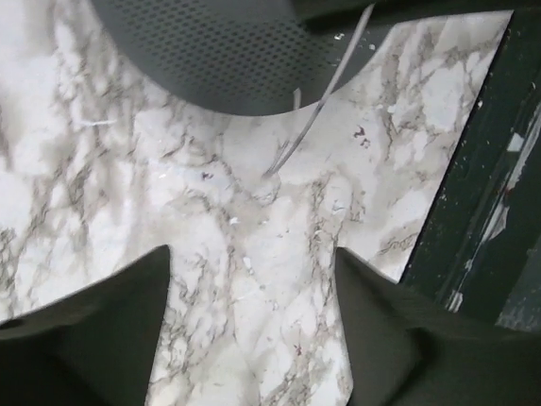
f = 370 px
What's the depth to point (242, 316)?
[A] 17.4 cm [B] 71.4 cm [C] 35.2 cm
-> [C]
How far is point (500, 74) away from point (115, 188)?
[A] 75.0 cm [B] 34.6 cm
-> [B]
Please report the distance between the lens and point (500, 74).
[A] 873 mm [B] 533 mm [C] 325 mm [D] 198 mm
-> [C]
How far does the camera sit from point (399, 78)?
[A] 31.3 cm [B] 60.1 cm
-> [A]
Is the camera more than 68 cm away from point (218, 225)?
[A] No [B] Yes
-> [A]
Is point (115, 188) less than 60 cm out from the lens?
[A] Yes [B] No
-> [A]
